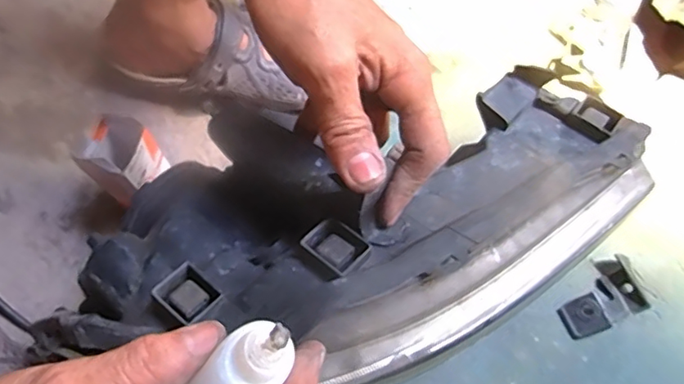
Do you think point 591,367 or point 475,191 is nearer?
point 475,191

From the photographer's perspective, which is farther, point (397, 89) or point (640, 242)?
point (640, 242)

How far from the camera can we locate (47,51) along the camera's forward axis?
1.959ft

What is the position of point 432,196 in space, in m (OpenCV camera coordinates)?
(0.050, 0.002, 0.307)

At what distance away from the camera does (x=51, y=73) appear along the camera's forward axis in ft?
1.936

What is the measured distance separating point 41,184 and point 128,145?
0.142 meters

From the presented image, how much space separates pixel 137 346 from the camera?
212mm

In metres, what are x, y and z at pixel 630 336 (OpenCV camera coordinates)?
(0.264, 0.132, 0.505)

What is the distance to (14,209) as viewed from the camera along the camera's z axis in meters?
0.548

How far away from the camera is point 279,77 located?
1.833 feet

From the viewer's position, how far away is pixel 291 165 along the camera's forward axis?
0.314m

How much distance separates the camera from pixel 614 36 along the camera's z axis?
63.9 centimetres

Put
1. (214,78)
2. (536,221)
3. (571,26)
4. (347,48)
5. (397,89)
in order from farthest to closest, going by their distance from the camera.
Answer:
(571,26)
(214,78)
(536,221)
(397,89)
(347,48)

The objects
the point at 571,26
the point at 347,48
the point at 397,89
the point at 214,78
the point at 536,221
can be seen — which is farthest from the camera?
the point at 571,26

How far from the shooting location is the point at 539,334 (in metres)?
0.500

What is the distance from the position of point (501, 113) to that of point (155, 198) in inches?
9.37

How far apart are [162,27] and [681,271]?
53.5cm

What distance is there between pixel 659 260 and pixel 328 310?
40.6 centimetres

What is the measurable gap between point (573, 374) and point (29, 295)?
1.668 ft

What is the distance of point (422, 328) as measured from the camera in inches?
11.07

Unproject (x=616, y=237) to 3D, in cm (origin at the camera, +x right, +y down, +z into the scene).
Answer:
(26.0, 4.3, 52.3)

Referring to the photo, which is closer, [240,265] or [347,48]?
[347,48]
